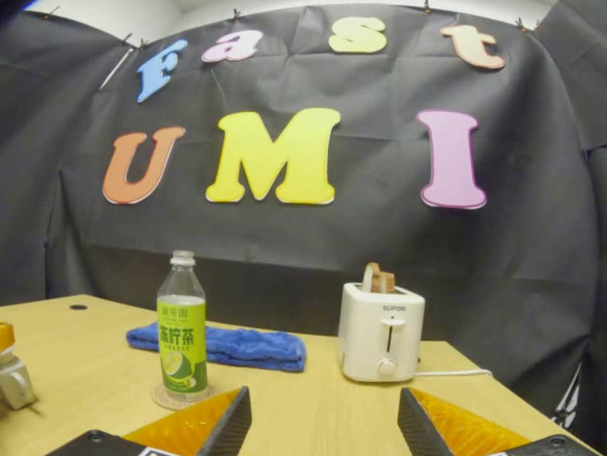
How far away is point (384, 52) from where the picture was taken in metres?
0.833

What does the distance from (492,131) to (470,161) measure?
137 millimetres

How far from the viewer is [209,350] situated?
0.496 metres

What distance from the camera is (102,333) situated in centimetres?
52.0

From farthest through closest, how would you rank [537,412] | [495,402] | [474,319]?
[474,319], [495,402], [537,412]

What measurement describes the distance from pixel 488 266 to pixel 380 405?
0.472m

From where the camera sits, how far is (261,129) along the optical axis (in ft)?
2.730

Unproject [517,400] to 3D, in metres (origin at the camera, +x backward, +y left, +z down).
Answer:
(-0.289, -0.328, 0.292)

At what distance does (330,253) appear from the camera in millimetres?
711

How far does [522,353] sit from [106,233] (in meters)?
1.316

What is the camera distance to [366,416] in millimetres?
314

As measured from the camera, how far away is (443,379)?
416 millimetres

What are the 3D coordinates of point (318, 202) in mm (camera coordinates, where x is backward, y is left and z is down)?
(-743, -36, -75)

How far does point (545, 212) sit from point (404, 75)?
619 mm

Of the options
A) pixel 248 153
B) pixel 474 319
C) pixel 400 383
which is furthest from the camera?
pixel 248 153

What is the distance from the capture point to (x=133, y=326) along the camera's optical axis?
61.5cm

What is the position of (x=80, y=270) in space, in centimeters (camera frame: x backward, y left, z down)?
(-86.4, 83.9, 14.1)

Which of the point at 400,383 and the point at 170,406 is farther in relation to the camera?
the point at 400,383

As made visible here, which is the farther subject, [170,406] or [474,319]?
[474,319]

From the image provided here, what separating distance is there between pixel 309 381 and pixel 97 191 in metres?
1.026

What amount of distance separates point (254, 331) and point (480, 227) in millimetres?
599

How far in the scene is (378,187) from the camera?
2.338ft

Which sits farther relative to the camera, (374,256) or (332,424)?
(374,256)
